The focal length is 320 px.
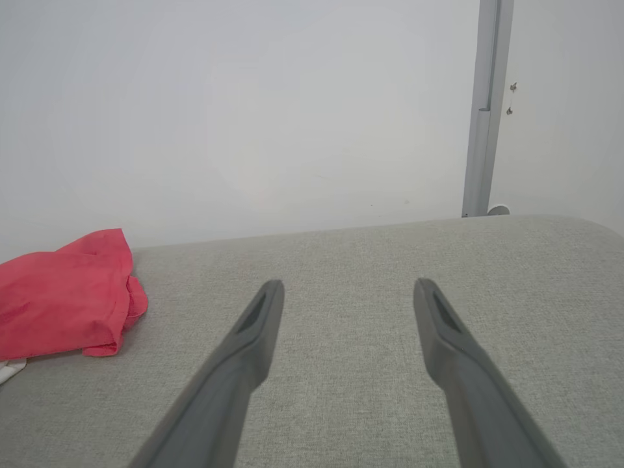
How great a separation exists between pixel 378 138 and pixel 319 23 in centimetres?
19.1

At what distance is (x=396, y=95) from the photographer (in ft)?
1.634

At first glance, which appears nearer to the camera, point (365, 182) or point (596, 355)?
point (596, 355)

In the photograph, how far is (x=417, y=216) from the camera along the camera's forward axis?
0.615 metres

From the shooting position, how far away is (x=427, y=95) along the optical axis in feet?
1.622

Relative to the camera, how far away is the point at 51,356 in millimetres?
311

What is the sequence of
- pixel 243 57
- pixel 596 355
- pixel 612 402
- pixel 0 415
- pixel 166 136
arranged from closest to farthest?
pixel 612 402 → pixel 596 355 → pixel 0 415 → pixel 243 57 → pixel 166 136

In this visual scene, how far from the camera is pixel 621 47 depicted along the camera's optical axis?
47.5 centimetres

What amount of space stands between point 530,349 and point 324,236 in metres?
0.265

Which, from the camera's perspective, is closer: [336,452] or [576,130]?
[336,452]

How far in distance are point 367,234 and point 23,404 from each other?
37.0 centimetres

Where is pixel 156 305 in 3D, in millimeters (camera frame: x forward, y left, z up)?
(350, 162, -75)

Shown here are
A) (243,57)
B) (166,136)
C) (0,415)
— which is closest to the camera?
(0,415)

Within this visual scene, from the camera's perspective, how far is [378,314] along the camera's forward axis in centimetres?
28.5

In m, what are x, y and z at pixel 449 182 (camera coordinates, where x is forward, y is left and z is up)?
(0.573, -0.254, 0.094)

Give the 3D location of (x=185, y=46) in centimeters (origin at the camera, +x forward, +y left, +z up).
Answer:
(48.3, 18.6, 27.7)

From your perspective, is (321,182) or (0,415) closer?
(0,415)

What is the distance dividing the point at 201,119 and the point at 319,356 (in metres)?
0.443

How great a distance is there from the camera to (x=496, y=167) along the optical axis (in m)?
0.605

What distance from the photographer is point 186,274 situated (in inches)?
15.60

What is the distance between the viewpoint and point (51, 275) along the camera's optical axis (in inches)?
13.28

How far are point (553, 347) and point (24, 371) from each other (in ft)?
1.498

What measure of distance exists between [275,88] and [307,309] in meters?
0.365
